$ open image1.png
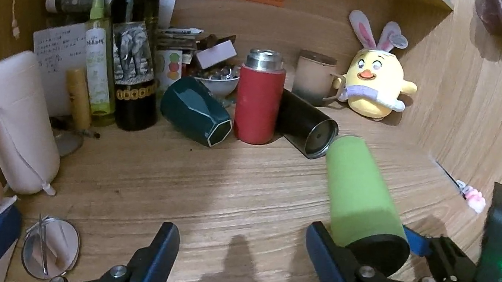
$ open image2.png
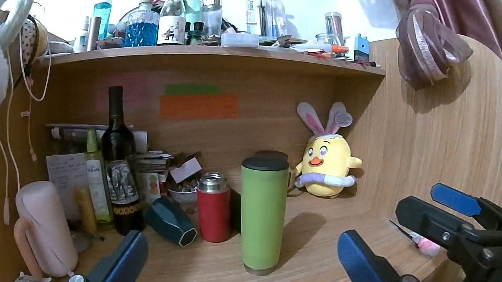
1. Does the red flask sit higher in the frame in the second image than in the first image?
no
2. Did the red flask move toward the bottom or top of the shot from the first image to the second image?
bottom
